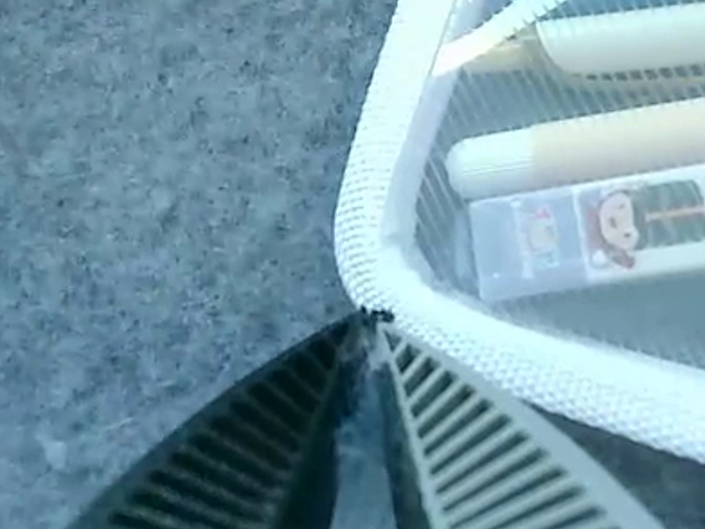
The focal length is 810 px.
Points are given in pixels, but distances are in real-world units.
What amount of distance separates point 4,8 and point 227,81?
2.08 inches

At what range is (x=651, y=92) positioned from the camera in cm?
14.3

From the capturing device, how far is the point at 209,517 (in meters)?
0.089

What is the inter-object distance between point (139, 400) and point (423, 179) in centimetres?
6.7

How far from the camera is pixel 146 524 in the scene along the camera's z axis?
0.086 metres

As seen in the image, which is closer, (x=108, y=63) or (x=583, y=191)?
(x=583, y=191)

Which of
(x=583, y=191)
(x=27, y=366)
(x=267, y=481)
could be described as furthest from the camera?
(x=27, y=366)

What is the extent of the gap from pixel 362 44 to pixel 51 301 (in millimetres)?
79

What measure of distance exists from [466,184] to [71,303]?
0.264 ft

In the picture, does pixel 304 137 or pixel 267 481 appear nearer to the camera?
pixel 267 481

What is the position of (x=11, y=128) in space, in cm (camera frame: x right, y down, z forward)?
(-6.9, -2.8, 16.8)

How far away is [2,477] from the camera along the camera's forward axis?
16.1 centimetres

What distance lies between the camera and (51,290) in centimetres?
16.4

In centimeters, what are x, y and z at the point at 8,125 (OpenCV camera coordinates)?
(-7.0, -2.9, 16.9)

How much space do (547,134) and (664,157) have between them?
2.1 cm

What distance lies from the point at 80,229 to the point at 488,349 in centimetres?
8.4

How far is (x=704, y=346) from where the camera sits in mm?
135

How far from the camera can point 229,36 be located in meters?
0.161

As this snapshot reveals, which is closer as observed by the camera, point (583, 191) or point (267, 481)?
point (267, 481)

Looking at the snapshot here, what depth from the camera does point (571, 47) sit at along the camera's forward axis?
0.146 metres

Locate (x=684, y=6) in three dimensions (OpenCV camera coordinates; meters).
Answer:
(0.060, -0.047, 0.143)

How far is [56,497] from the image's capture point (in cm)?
15.8

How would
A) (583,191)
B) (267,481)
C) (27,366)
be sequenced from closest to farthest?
1. (267,481)
2. (583,191)
3. (27,366)
